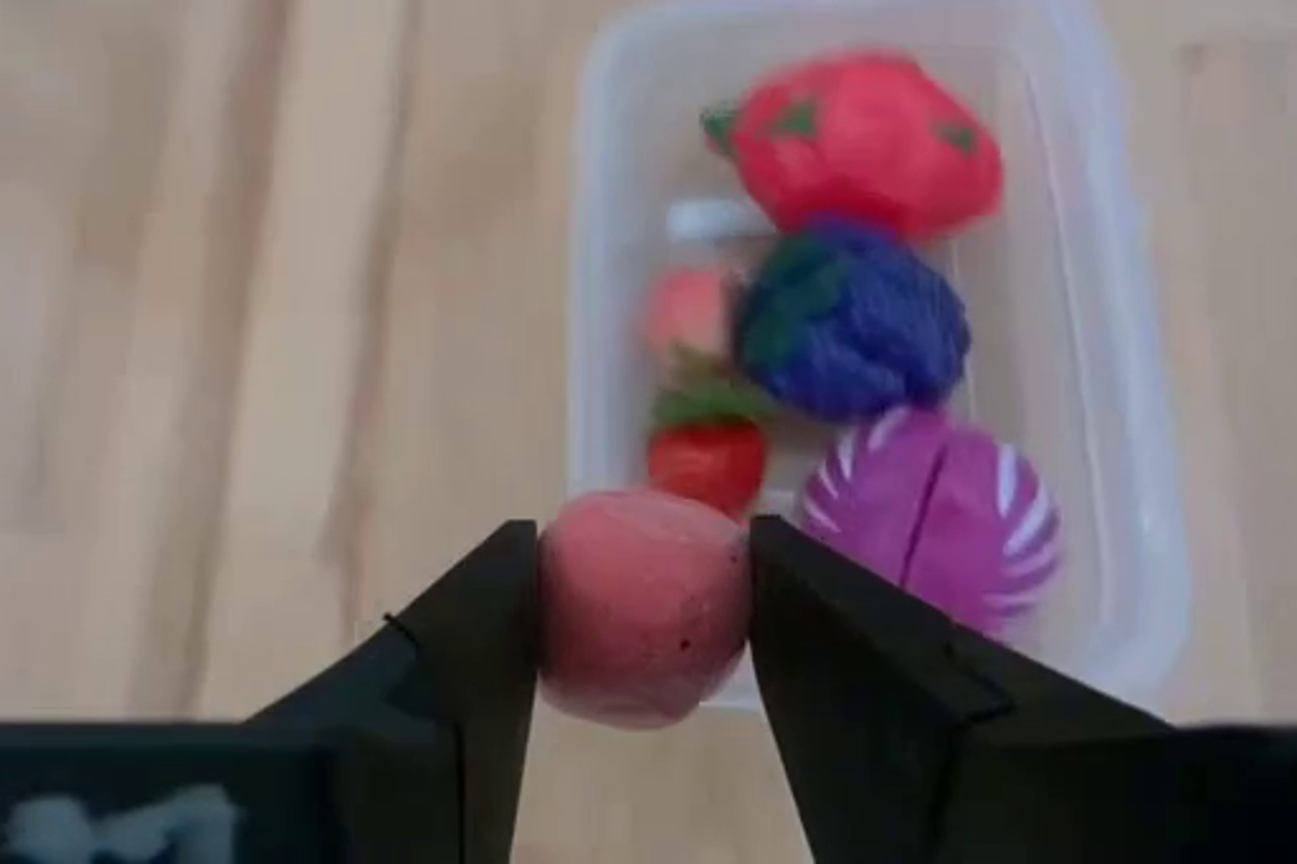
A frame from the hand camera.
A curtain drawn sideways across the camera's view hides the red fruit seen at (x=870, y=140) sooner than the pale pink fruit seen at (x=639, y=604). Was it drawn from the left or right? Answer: right
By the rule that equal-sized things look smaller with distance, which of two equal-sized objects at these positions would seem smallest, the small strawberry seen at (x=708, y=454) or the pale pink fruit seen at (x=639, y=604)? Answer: the small strawberry
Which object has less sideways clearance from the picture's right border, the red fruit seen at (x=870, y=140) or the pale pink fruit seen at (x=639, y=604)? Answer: the red fruit
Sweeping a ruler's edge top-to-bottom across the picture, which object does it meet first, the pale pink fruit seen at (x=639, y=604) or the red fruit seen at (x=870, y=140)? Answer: the red fruit
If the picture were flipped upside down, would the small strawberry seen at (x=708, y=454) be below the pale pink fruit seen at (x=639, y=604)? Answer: yes
